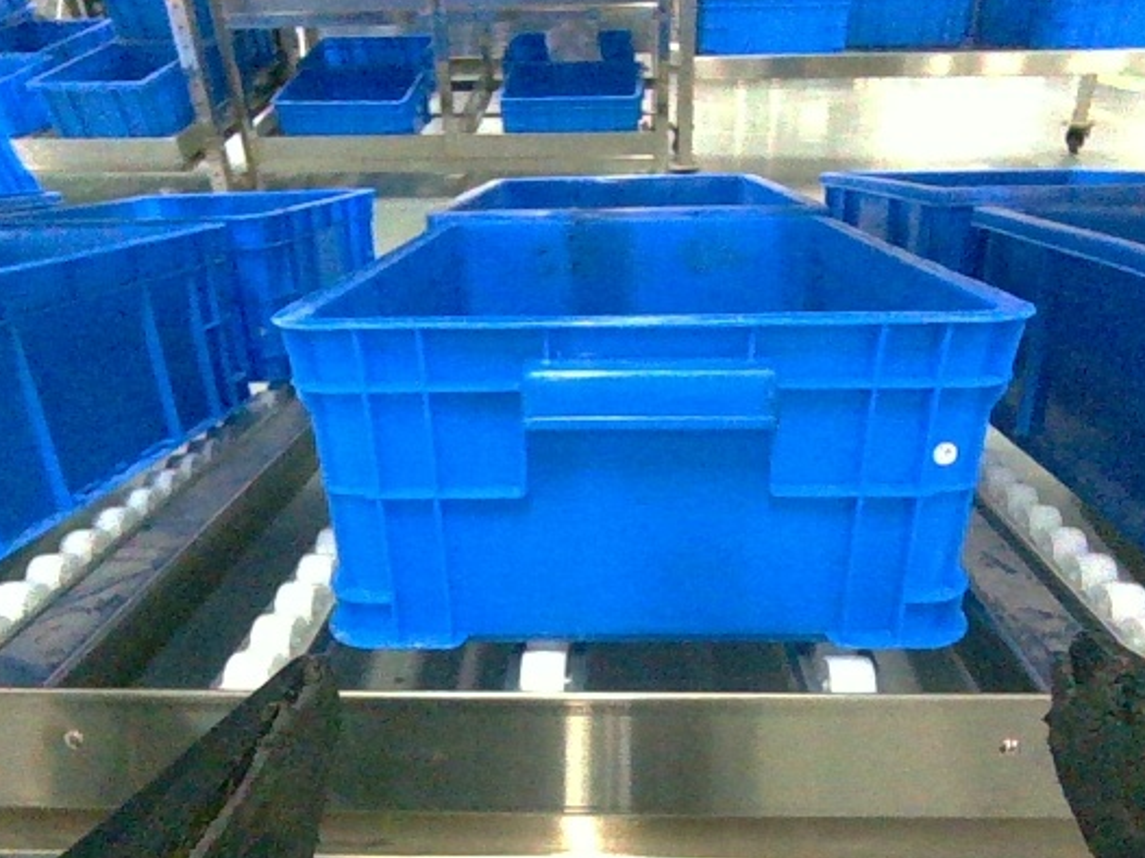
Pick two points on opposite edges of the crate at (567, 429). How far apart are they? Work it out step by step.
Physical span: about 28.8 cm
Endpoints: (317, 431), (985, 428)
Span in the image = sqrt((985 - 317)^2 + (431 - 428)^2) = 668 px
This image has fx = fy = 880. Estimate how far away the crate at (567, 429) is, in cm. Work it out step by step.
Depth = focal length * physical span / span in the image = 880 * 28.8 / 668 = 37.9 cm
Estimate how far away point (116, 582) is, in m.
0.466
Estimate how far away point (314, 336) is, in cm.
36.0
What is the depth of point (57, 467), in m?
0.577
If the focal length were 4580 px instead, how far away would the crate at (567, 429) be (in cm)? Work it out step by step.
Depth = focal length * physical span / span in the image = 4580 * 28.8 / 668 = 197.5 cm
